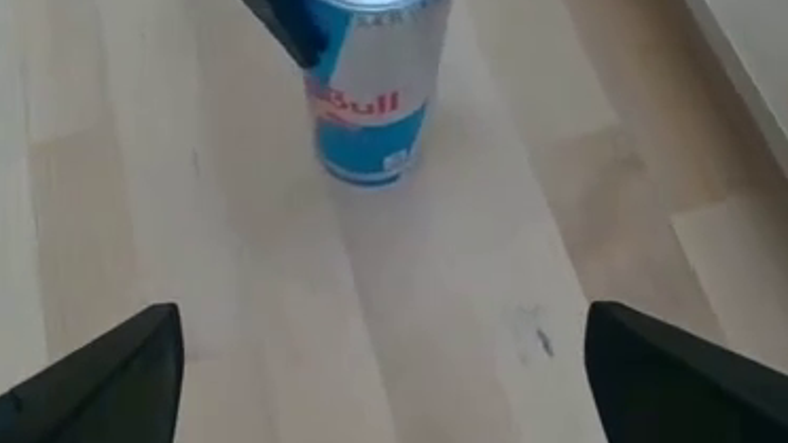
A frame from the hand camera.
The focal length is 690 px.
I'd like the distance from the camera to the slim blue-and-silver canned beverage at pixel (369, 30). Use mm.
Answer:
Approx. 202 millimetres.
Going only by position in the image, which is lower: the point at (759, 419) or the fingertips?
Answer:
The point at (759, 419).
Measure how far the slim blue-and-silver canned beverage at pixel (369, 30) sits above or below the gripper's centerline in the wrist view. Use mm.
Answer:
Up 38 millimetres.
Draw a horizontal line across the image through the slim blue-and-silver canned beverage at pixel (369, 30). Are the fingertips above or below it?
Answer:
Below.
